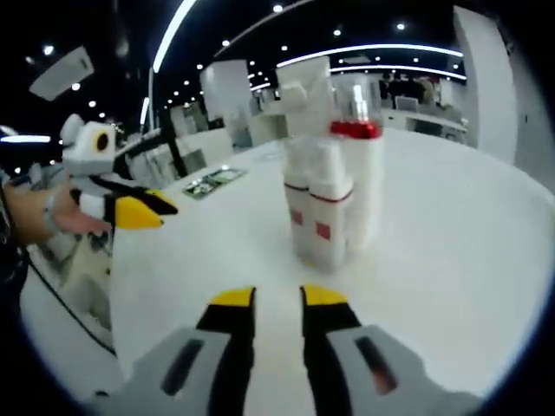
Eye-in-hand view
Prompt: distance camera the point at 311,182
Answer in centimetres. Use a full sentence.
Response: The point at 311,182 has a depth from the camera of 13.0 centimetres.

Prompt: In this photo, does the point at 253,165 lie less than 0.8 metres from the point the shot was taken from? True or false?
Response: true

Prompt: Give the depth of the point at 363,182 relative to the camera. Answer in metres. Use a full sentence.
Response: The depth of the point at 363,182 is 0.127 metres.

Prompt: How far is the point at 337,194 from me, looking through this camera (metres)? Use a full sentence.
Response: The depth of the point at 337,194 is 0.118 metres.

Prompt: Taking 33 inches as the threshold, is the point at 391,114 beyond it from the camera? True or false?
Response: true

